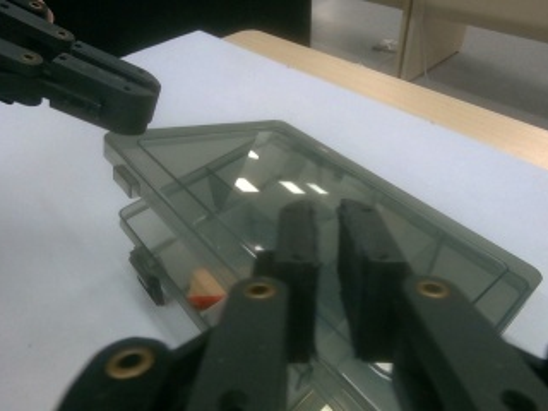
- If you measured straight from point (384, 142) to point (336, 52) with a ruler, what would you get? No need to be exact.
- Roughly 197 cm in a straight line.
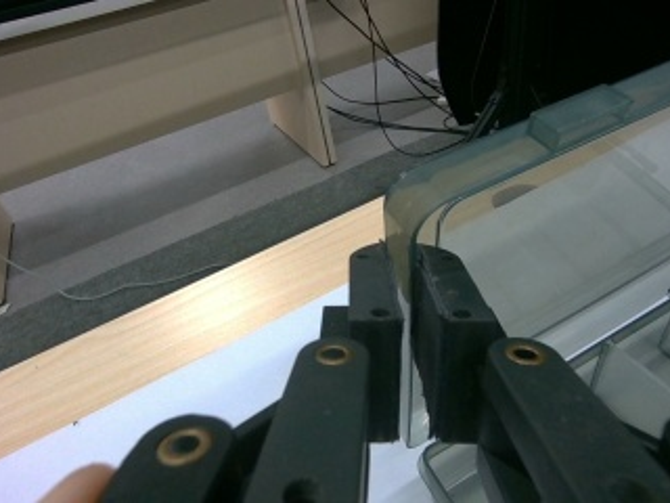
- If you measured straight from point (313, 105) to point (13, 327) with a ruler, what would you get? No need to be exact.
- Roughly 117 cm in a straight line.
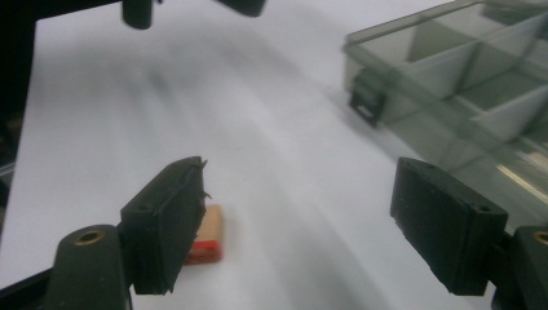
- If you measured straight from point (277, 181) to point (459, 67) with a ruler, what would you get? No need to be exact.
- Roughly 14 cm in a straight line.
